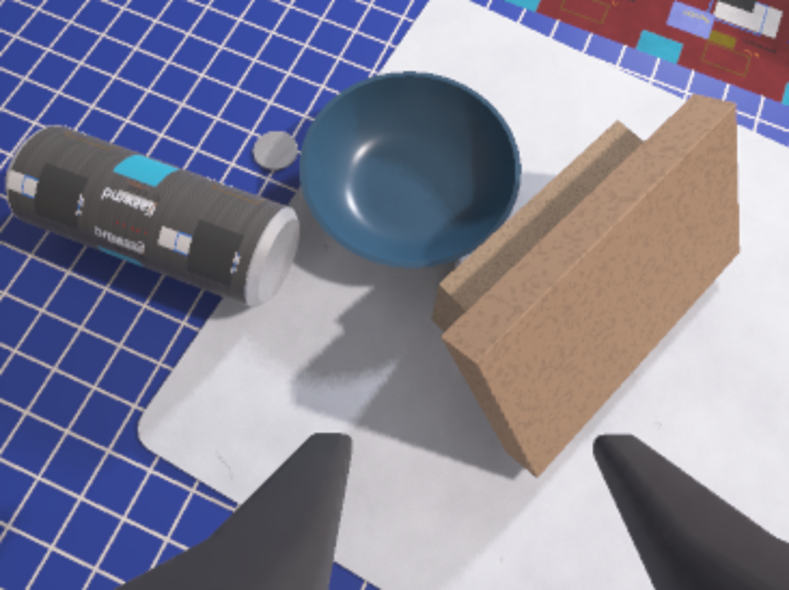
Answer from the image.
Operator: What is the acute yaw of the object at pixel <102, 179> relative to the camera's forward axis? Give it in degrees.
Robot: 69 deg.
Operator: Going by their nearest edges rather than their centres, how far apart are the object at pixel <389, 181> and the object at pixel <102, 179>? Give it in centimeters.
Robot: 0.7 cm.
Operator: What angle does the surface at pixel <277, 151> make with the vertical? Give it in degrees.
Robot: 90 deg.
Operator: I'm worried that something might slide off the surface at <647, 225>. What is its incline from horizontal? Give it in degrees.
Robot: 57 deg.
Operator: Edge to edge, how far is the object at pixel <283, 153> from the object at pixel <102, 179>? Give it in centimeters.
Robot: 3.6 cm.
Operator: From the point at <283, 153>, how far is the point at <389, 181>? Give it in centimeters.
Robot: 6.5 cm.
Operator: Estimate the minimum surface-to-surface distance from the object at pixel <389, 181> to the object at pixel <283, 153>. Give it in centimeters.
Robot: 2.7 cm.
